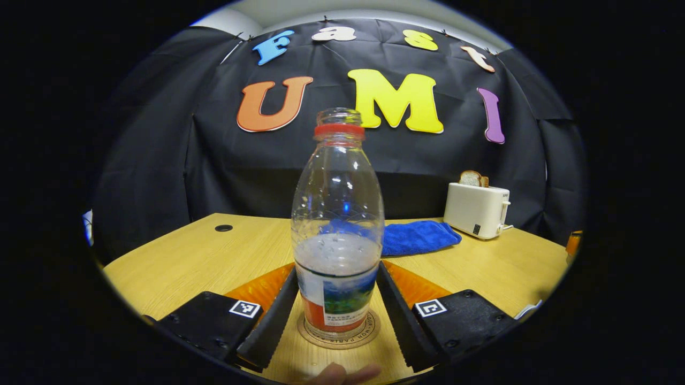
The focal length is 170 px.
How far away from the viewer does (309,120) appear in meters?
0.467

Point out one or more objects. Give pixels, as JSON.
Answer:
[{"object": "round coaster", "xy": [345, 343]}, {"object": "clear water bottle", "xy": [337, 214]}]

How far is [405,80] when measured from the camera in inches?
17.53

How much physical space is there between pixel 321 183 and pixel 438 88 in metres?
0.684

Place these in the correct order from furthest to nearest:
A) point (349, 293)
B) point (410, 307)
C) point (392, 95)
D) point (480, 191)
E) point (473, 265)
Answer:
point (392, 95)
point (480, 191)
point (473, 265)
point (349, 293)
point (410, 307)

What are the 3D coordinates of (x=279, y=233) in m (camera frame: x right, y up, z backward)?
(-0.148, -0.107, -0.375)

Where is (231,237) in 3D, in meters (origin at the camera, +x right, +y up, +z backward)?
(-0.250, -0.110, -0.315)

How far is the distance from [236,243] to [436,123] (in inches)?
27.00

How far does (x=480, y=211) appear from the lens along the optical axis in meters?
0.318

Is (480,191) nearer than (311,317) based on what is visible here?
No

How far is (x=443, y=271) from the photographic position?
0.693ft

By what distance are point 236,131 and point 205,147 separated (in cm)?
16.6

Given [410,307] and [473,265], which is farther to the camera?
[473,265]

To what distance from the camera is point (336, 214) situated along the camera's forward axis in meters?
0.089

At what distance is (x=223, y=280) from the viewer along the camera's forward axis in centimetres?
16.4

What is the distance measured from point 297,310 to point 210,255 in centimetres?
20.5

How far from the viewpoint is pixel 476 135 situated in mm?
452

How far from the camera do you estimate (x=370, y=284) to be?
0.334 feet
